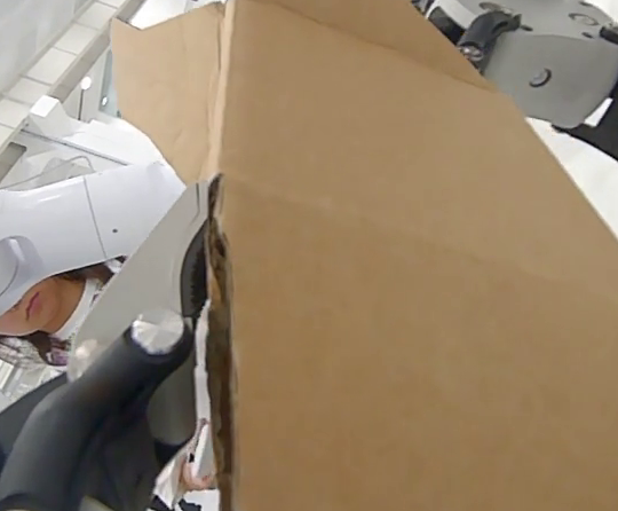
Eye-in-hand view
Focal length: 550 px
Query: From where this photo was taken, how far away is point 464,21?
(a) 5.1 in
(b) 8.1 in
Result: b
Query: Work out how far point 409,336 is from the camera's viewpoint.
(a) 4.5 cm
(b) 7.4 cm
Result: b
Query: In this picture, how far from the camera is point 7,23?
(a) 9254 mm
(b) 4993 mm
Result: b
